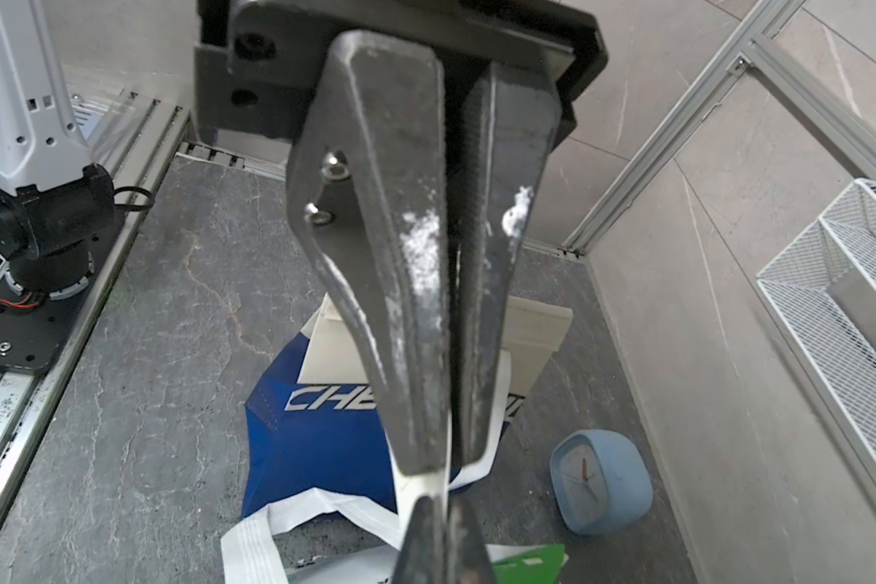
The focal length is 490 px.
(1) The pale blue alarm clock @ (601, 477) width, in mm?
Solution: 106 millimeters.
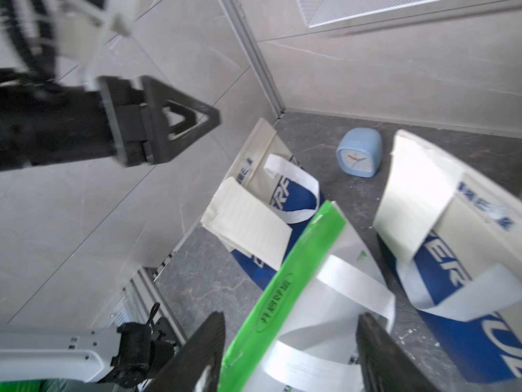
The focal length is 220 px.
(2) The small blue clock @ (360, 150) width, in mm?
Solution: 100 millimeters.
